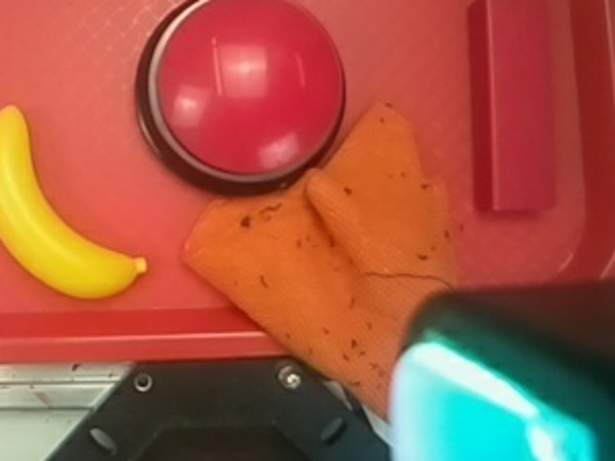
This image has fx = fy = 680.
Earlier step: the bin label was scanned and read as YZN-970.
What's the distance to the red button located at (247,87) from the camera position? 26.0 centimetres
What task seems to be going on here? A robot seems to be handling or wiping with a cloth, though the exact task isn't clear.
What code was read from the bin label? The bin label read YZN-970.
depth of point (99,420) 26.7 centimetres
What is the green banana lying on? The banana is yellow, and it's on a tray.
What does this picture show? A red tray holds a toy-like banana, a round red button, a red block and a stained orange cloth, with a blurry dark and glowing cyan object in the foreground.
